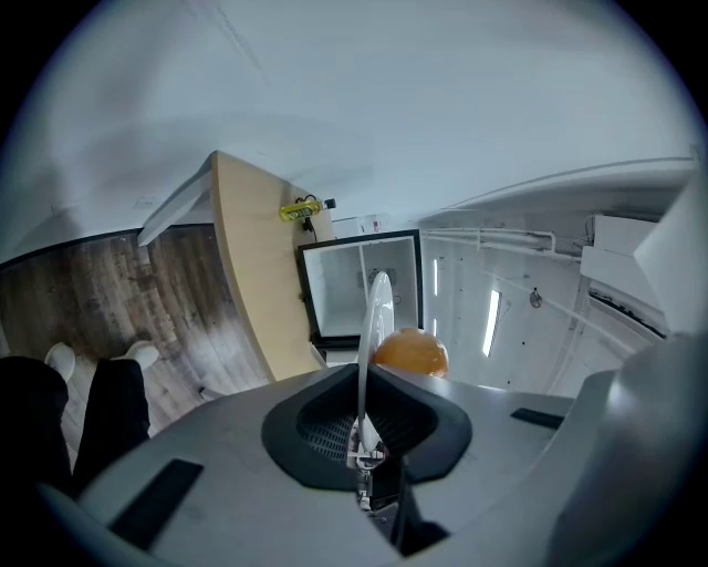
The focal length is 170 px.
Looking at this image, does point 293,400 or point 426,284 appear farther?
point 426,284

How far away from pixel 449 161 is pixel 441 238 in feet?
11.594

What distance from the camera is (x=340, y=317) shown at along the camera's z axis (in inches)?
30.31

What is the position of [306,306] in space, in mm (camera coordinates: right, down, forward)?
(-205, 100, 669)

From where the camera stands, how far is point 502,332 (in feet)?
8.228

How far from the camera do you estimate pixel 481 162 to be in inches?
20.89

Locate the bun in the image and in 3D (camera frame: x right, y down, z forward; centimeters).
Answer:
(412, 353), at (4.1, 5.4, 11.6)

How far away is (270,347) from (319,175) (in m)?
0.655

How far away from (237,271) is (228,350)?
0.953 metres

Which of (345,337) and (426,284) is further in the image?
(426,284)

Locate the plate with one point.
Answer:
(376, 316)

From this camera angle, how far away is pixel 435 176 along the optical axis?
2.502 ft

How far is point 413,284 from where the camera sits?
61.1 centimetres

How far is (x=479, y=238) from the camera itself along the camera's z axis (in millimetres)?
2140

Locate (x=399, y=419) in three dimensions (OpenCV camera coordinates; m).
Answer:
(0.022, 0.071, 0.070)

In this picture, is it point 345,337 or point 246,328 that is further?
point 345,337

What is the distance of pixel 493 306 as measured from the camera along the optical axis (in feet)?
6.699

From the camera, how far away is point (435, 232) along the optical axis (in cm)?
391.9

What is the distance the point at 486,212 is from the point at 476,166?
2.532 meters
